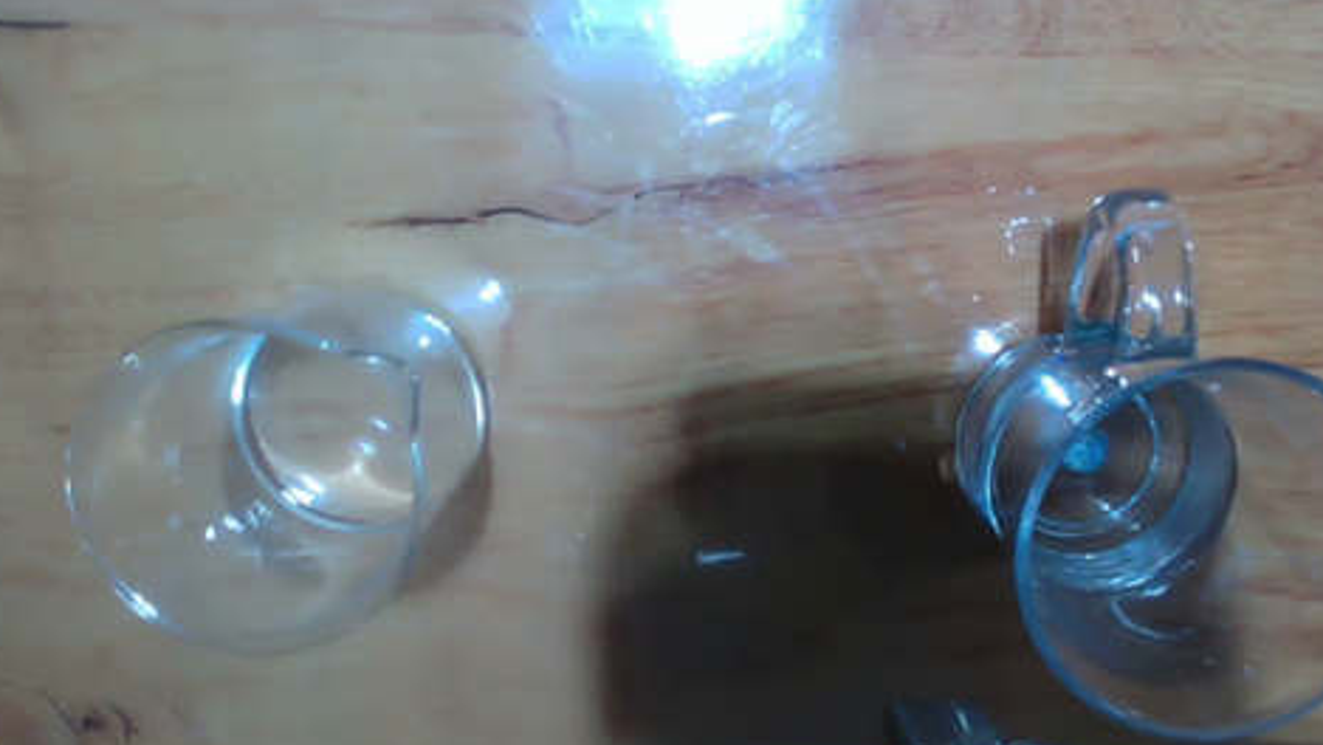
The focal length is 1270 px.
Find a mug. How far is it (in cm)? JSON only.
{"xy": [1186, 534], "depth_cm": 39.8}
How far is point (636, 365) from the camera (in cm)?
41.7
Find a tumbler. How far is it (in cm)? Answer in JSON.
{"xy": [283, 475], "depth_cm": 42.3}
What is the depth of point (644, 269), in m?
0.410
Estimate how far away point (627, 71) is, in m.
0.397
